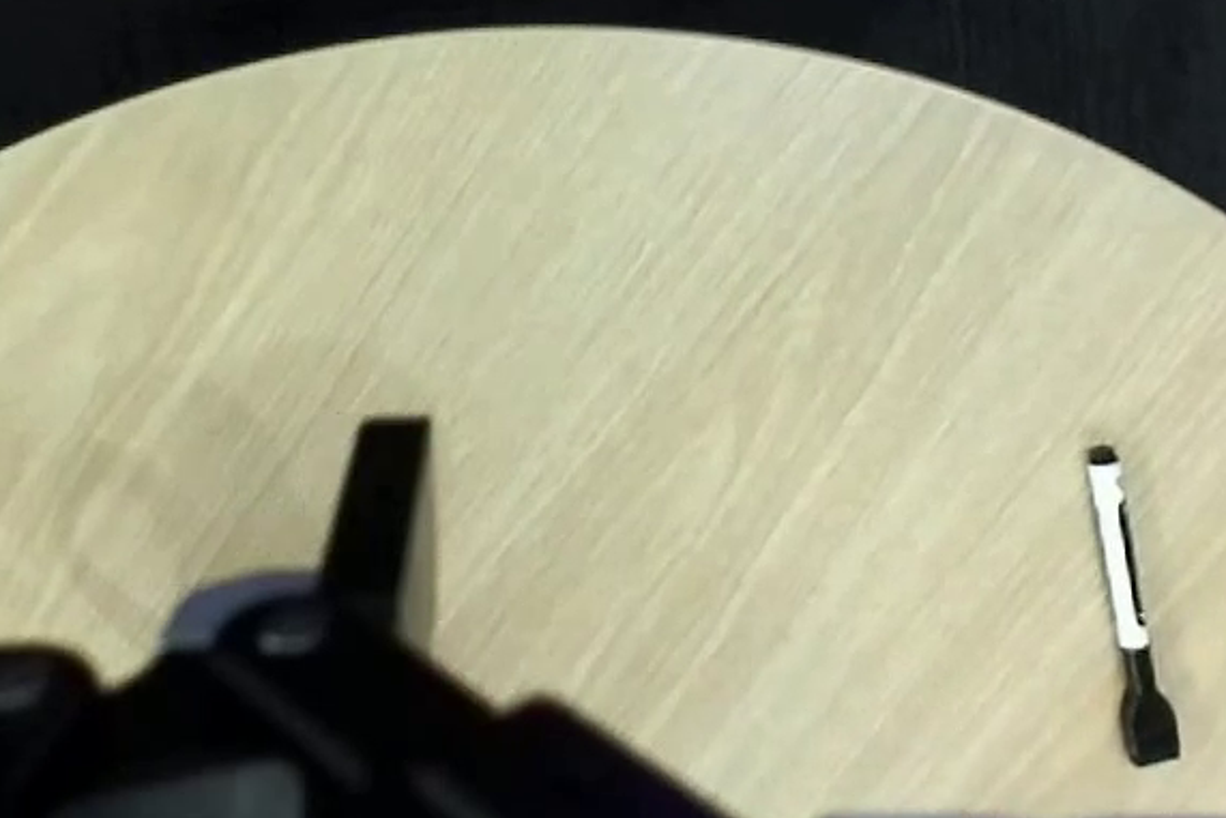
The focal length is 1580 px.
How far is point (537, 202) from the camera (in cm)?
54.9
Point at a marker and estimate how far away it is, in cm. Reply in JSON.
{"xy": [1151, 741], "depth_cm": 57.5}
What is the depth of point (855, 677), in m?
0.579
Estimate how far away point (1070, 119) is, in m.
1.318
